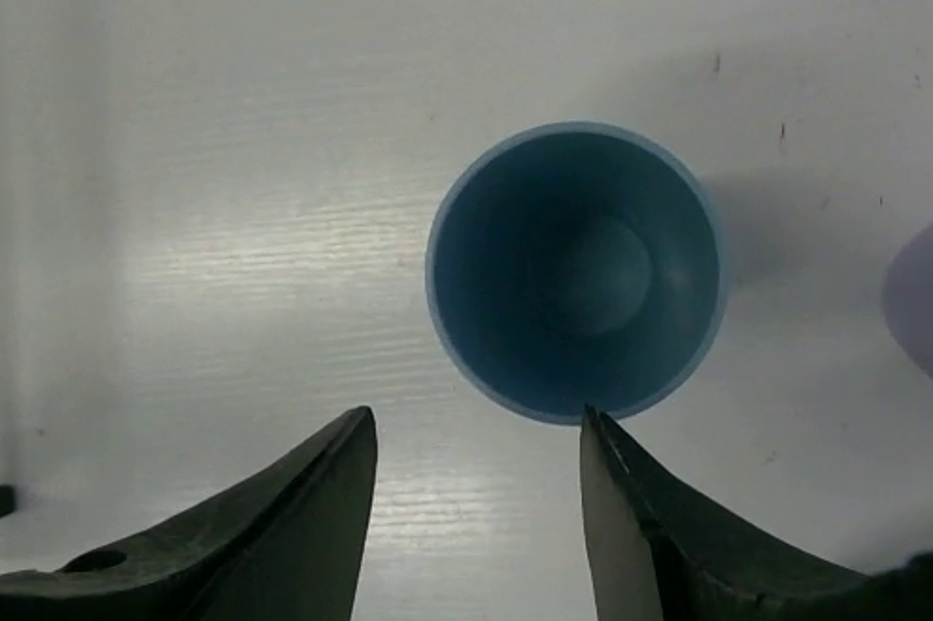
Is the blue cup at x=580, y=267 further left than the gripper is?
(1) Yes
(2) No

2

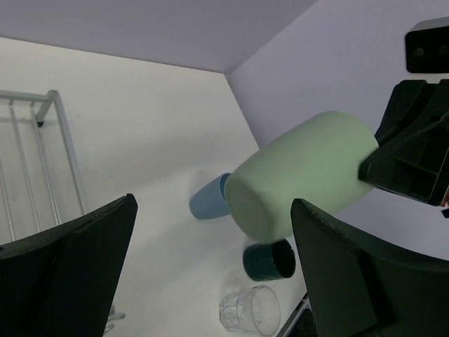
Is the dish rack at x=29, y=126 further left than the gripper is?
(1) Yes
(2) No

1

